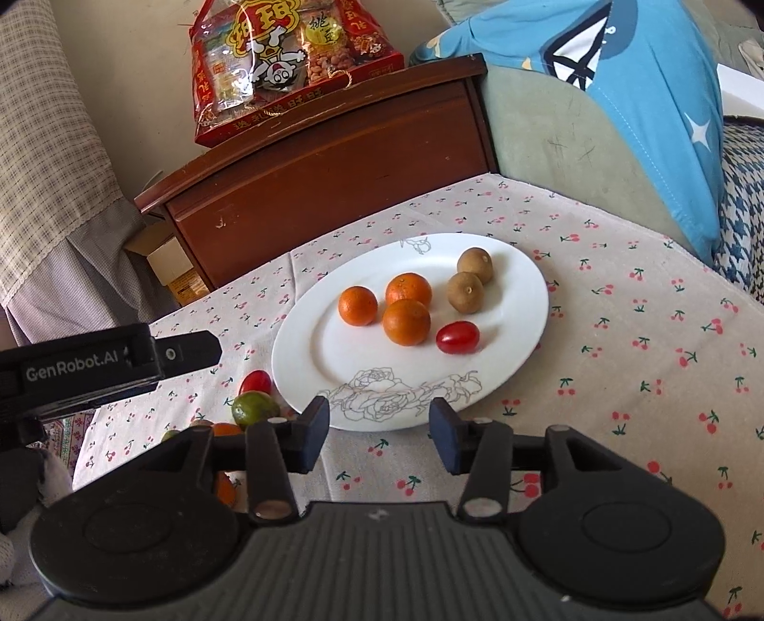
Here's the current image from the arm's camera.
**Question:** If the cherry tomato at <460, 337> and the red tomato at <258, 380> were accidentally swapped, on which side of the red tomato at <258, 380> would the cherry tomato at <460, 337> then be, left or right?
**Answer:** Left

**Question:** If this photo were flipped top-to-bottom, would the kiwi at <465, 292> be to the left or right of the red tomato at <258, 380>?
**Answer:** Right

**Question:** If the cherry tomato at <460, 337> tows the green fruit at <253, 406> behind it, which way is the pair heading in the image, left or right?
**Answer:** Right

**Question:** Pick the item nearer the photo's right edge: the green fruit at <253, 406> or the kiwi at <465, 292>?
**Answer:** The kiwi

